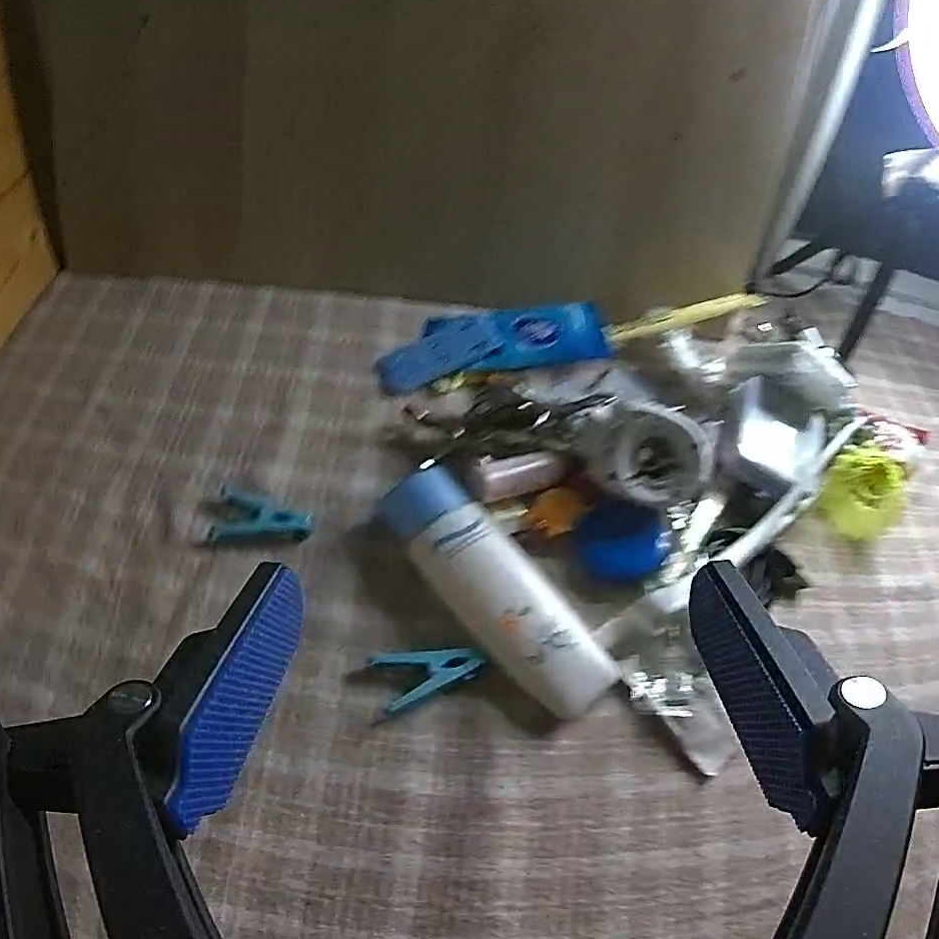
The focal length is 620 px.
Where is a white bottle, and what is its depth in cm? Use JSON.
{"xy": [496, 595], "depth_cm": 27.5}
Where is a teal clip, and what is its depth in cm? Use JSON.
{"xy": [451, 675], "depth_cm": 26.0}
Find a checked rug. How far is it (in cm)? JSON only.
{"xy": [465, 855], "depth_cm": 21.2}
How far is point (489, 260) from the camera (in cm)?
43.2
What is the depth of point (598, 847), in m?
0.22
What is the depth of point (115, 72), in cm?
33.6
